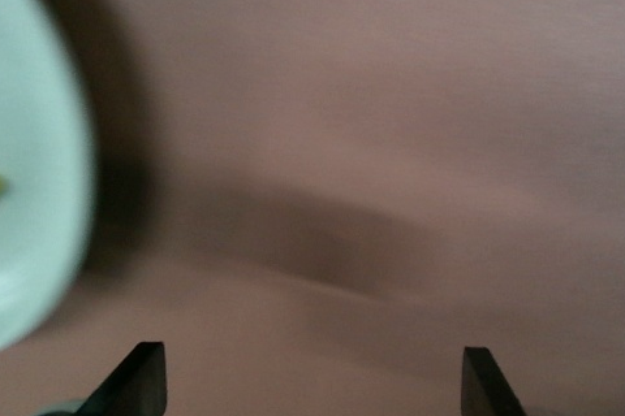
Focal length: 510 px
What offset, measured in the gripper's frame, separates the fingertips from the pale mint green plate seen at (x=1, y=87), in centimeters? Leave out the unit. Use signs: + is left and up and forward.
+11.4, +9.4, +2.5
